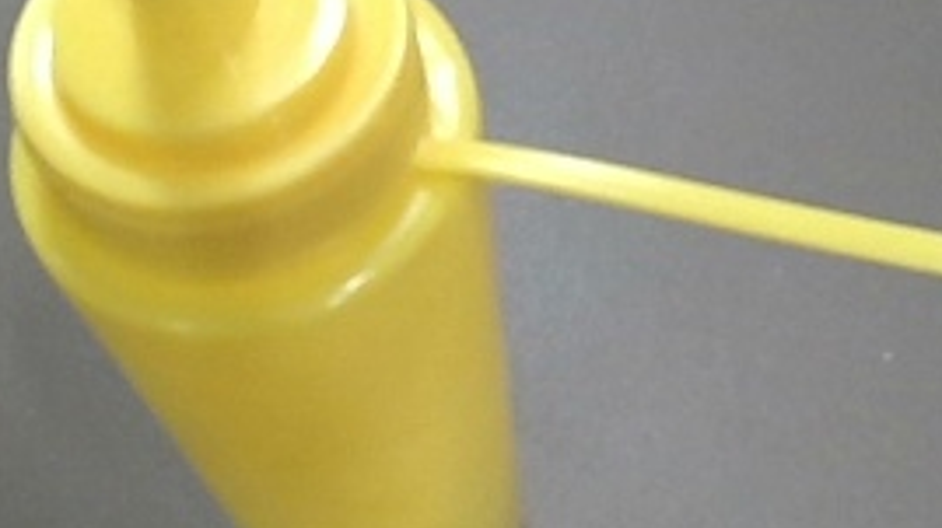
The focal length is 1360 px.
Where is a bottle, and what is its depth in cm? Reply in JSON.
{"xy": [236, 82], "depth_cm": 11.5}
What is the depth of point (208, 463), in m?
0.16
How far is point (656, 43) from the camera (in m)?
0.30
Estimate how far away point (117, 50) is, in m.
0.12
